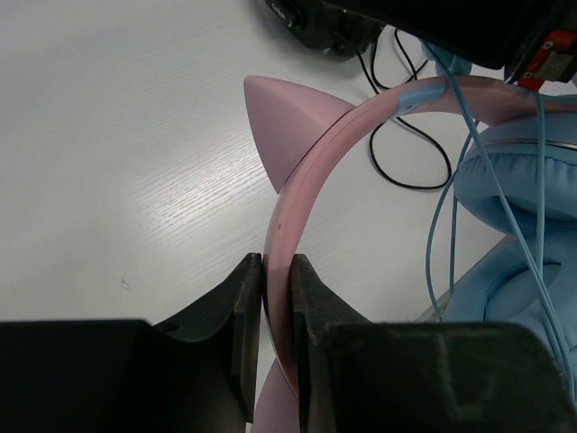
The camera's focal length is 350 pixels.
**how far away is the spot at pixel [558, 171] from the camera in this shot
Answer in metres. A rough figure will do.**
Estimated at 0.13 metres.

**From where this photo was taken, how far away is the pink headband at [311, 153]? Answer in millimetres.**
Approximately 133 millimetres.

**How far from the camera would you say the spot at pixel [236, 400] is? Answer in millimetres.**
The spot at pixel [236, 400] sits about 77 millimetres away.

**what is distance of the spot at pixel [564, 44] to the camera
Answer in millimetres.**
108 millimetres, roughly.

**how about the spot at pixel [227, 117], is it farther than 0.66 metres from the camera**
No.

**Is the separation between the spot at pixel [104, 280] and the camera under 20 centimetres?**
No.

